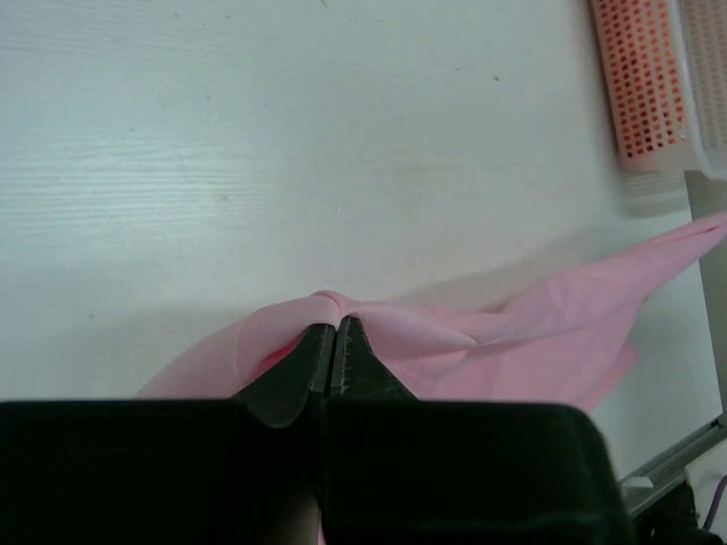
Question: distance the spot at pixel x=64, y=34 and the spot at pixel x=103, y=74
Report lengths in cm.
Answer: It comes to 3.0 cm.

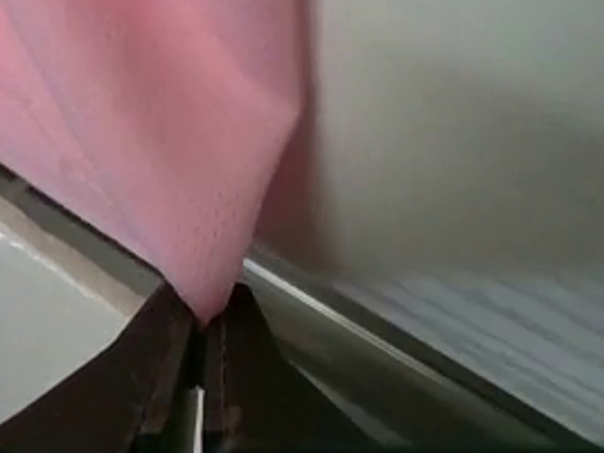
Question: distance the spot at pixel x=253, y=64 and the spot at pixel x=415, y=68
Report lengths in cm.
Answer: It comes to 2.1 cm.

